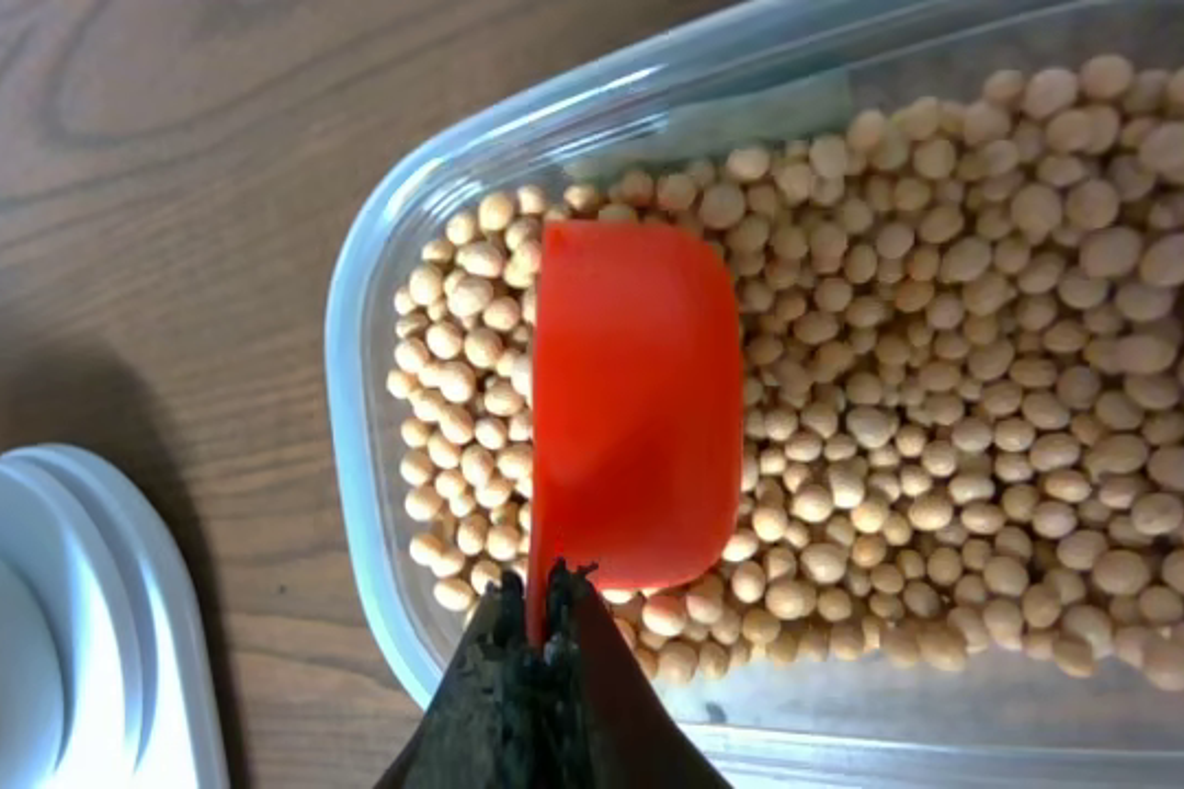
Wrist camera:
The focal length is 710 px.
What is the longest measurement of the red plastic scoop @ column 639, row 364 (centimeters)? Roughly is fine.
6 centimeters
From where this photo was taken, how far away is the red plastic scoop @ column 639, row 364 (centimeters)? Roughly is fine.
11 centimeters
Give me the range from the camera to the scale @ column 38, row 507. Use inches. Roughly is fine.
10 inches
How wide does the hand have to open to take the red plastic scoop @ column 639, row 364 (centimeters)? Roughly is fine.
3 centimeters
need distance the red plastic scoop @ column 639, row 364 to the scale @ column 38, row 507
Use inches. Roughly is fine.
9 inches
